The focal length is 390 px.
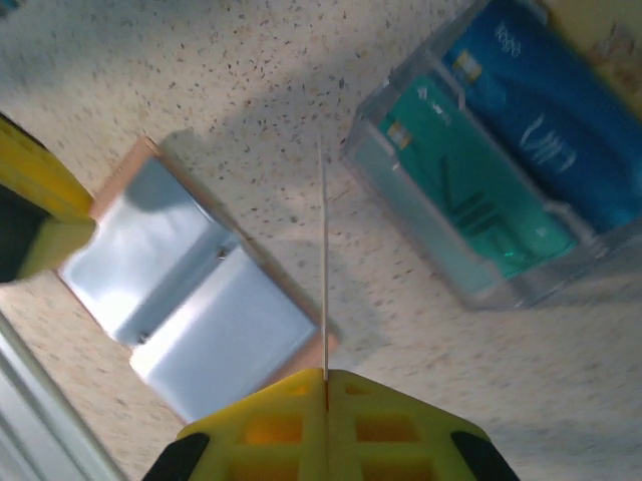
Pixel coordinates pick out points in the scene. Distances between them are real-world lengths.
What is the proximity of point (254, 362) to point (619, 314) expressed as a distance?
180 millimetres

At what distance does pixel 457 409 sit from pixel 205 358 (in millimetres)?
136

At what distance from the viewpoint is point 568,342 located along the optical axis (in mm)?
187

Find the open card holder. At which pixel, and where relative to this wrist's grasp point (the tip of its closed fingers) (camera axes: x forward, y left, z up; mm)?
(186,292), offset (121, 76, 9)

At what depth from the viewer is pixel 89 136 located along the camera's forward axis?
0.234 m

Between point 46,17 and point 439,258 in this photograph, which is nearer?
point 439,258

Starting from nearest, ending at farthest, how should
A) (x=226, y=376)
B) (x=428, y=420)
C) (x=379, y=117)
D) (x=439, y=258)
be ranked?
(x=428, y=420), (x=379, y=117), (x=439, y=258), (x=226, y=376)

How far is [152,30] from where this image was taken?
22.1 centimetres

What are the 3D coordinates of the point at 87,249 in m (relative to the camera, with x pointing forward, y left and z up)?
(0.227, 0.137, -0.003)

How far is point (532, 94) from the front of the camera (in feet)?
0.462

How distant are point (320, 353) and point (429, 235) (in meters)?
0.083

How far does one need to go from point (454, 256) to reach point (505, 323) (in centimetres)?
4.5

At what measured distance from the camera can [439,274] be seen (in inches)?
7.77

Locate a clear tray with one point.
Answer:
(472,292)

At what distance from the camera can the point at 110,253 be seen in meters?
0.223

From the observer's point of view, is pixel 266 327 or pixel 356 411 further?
pixel 266 327

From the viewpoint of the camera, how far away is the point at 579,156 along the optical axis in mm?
140

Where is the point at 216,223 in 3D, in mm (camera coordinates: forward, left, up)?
(207, 56, 11)

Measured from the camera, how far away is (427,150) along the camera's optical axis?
0.164 m

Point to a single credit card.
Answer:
(322, 272)
